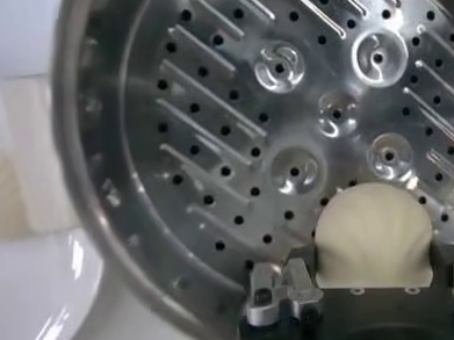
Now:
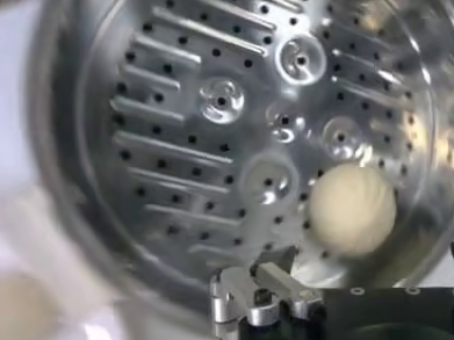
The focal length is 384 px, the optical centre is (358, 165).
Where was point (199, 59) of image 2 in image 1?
[273, 16]
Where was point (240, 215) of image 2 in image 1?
[253, 193]
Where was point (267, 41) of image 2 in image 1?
[351, 24]
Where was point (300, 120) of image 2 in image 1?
[353, 120]
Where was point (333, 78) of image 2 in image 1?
[406, 89]
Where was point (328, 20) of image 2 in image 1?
[423, 26]
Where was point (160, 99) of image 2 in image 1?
[219, 42]
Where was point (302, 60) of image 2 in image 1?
[379, 58]
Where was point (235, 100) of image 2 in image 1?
[293, 72]
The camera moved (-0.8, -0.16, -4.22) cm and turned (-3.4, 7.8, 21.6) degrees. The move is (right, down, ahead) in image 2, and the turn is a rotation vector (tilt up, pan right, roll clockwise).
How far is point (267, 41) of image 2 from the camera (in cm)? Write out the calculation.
Same point in image 1: (351, 24)
Lens distortion: small
Without the rotation = (351, 24) rotated by (3.4, -7.8, -21.6) degrees = (240, 18)
Disparity in x = 240 - 267 = -27 px
Pixels from centre = 240 - 358 = -118 px
Depth = (focal length * move right - pixels from centre * move ahead) / disparity = (384 * (-0.8) - (-118) * (-4.22)) / (-27) = (-307.2 - 497.96) / (-27) = -805.16 / (-27) = 29.8 cm
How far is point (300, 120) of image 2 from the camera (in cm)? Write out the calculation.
Same point in image 1: (353, 120)
Lens distortion: small
Without the rotation = (353, 120) rotated by (3.4, -7.8, -21.6) degrees = (280, 111)
Disparity in x = 280 - 300 = -20 px
Pixels from centre = 280 - 358 = -78 px
Depth = (focal length * move right - pixels from centre * move ahead) / disparity = (384 * (-0.8) - (-78) * (-4.22)) / (-20) = (-307.2 - 329.16) / (-20) = -636.36 / (-20) = 31.8 cm
